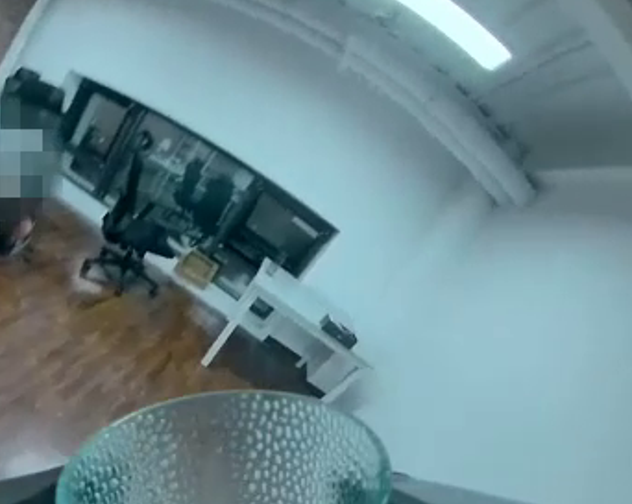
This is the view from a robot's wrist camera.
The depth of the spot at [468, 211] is 222 cm.
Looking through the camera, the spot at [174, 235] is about 266 cm away.
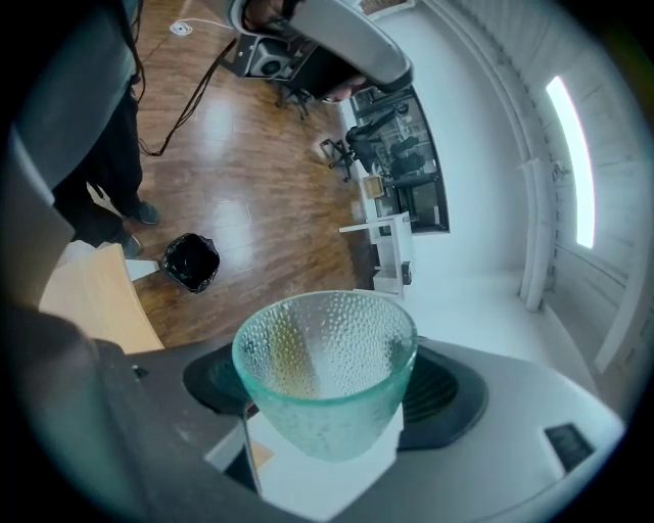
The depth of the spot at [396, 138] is 203 cm.
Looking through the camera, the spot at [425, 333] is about 131 cm away.
